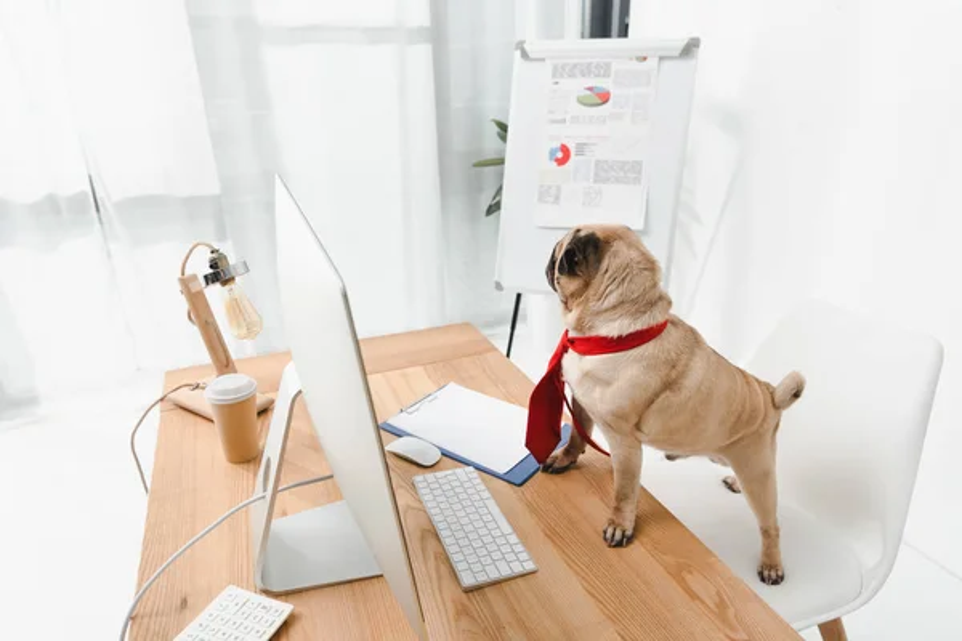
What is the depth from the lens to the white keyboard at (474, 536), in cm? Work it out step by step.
Edge pixels: (449, 469), (502, 581)
True size parallel to the image plane: about 18.2 cm
Size in pixels = sqrt((502 - 449)^2 + (581 - 469)^2) = 124 px
Focal length: about 640 px
Depth = focal length * true size / size in pixels = 640 * 18.2 / 124 = 93.9 cm
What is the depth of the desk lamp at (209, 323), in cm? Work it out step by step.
Edge pixels: (224, 252), (208, 420)
True size parallel to the image plane: about 33.3 cm
Size in pixels = sqrt((224 - 208)^2 + (420 - 252)^2) = 169 px
Depth = focal length * true size / size in pixels = 640 * 33.3 / 169 = 126.1 cm
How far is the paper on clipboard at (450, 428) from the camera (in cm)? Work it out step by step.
Edge pixels: (402, 409), (532, 459)
True size parallel to the image plane: about 26.6 cm
Size in pixels = sqrt((532 - 402)^2 + (459 - 409)^2) = 139 px
Depth = focal length * true size / size in pixels = 640 * 26.6 / 139 = 122.5 cm
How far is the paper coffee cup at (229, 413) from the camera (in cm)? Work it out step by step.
Edge pixels: (230, 373), (236, 464)
True size parallel to the image plane: about 15.6 cm
Size in pixels = sqrt((236 - 230)^2 + (464 - 373)^2) = 91 px
Depth = focal length * true size / size in pixels = 640 * 15.6 / 91 = 109.7 cm
